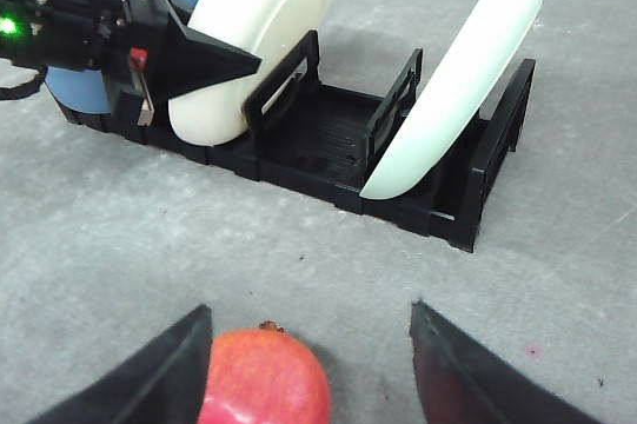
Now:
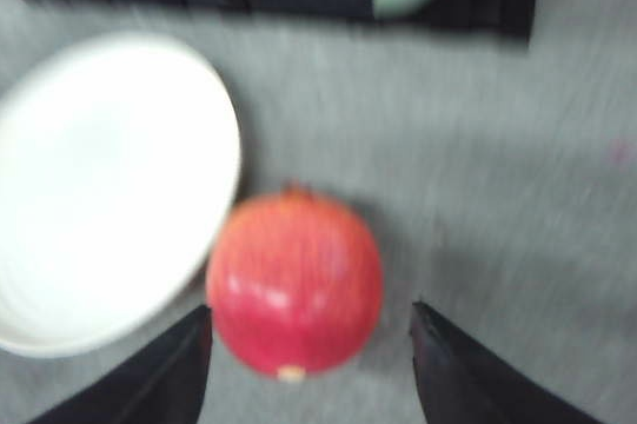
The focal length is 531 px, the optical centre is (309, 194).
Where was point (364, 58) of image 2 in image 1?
[343, 232]
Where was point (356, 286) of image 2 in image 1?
[310, 418]
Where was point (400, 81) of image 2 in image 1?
[370, 257]
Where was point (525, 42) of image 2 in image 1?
[471, 247]
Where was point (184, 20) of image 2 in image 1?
[201, 170]
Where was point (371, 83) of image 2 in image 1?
[346, 253]
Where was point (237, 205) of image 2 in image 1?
hidden
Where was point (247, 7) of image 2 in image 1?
[257, 173]
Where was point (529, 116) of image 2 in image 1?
[467, 307]
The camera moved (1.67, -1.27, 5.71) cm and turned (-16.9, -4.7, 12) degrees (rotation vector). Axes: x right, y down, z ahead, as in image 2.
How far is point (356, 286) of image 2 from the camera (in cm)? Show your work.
Match in image 1: (310, 418)
Lens distortion: small
Without the rotation = (310, 418) rotated by (16.9, 4.7, -12) degrees = (380, 242)
Shift in y = 242 - 286 = -44 px
Pixels from centre = 242 - 194 = 48 px
Depth = (focal length · move down - pixels from centre · move ahead) / shift = (531 · (-1.27) - 48 · 5.71) / (-44) = (-674.37 - 274.08) / (-44) = -948.45 / (-44) = 21.6 cm
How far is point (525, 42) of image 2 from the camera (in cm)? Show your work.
Match in image 1: (471, 247)
Lens distortion: small
Without the rotation = (471, 247) rotated by (16.9, 4.7, -12) degrees = (516, 47)
Shift in x = 516 - 525 = -9 px, too small to triangulate
Depth by eye ≈ 28.1 cm
